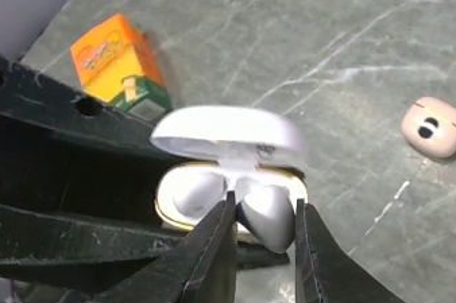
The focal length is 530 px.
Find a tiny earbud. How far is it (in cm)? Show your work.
Location: (208, 187)
Edge pixels: (181, 213), (220, 176)
Size in the image = sqrt((220 - 181)^2 + (213 - 176)^2) = 54 px
Actual size: about 1.8 cm
Distance = focal length * actual size / size in the image = 530 * 1.8 / 54 = 17.7 cm
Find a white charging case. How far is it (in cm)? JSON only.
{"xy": [240, 144], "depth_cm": 17.1}
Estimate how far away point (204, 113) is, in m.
0.170
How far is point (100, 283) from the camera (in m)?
0.196
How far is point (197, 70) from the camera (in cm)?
58.5
